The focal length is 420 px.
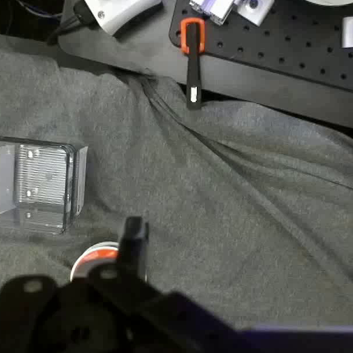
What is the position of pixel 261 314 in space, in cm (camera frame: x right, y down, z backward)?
(11.7, 19.0, -57.6)

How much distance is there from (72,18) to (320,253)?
42.9cm

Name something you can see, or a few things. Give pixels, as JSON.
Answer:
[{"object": "red ribbon spool", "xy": [99, 256]}]

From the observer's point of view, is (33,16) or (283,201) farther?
(33,16)

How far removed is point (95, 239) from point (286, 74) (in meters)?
0.331

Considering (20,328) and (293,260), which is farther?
(293,260)

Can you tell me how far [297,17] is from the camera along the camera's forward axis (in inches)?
19.95

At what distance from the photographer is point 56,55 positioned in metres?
0.569

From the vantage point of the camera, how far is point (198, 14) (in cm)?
51.5

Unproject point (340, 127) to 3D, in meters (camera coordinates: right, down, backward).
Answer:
(0.207, -0.062, -0.535)

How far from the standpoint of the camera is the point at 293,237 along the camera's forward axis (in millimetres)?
550

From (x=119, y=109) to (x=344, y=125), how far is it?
0.285 m

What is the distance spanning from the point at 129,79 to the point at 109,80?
0.026 metres

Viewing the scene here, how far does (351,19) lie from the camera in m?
0.494

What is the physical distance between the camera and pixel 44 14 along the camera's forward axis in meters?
1.247

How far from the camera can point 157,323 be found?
87 millimetres

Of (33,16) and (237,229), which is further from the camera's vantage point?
(33,16)

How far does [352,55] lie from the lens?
50.7 centimetres
